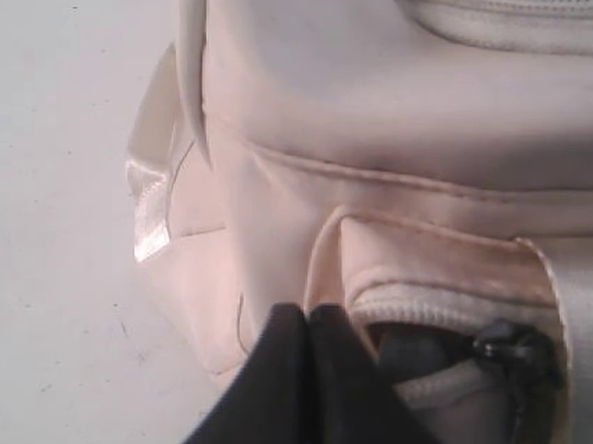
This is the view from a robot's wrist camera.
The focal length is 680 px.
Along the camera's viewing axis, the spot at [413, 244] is 11.3 cm out.
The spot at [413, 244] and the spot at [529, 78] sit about 3.4 cm from each other.
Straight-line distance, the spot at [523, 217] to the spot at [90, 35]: 35.7 cm.
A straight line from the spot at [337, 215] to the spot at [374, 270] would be 1.4 cm long.
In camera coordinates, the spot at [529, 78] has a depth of 11.4 cm.
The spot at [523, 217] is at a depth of 11.3 cm.
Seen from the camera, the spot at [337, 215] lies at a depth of 11.9 cm.
